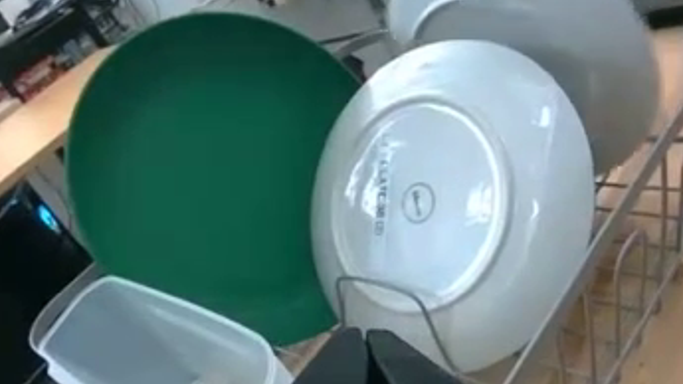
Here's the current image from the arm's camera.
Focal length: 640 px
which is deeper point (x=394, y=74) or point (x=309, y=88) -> Of point (x=394, y=74) and point (x=309, y=88), the one with the larger depth is point (x=309, y=88).
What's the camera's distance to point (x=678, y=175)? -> The camera is separated from point (x=678, y=175) by 0.47 meters.
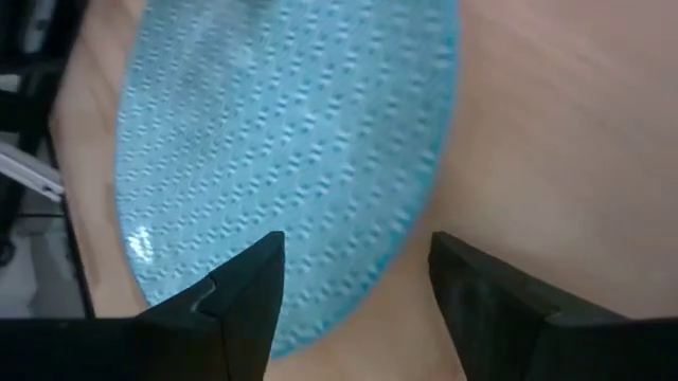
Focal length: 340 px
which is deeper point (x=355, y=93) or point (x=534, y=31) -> Of point (x=355, y=93) and point (x=534, y=31), the one with the larger depth is point (x=355, y=93).
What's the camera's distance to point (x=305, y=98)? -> The camera is separated from point (x=305, y=98) by 0.15 meters.
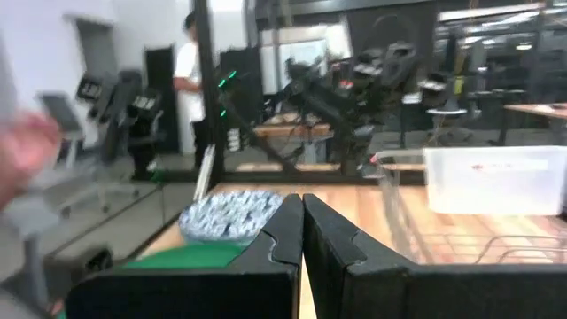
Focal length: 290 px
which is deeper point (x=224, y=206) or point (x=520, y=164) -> Of point (x=224, y=206) and point (x=520, y=164), the one with the larger depth is point (x=224, y=206).
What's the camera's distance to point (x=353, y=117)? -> The camera is separated from point (x=353, y=117) by 0.69 meters.
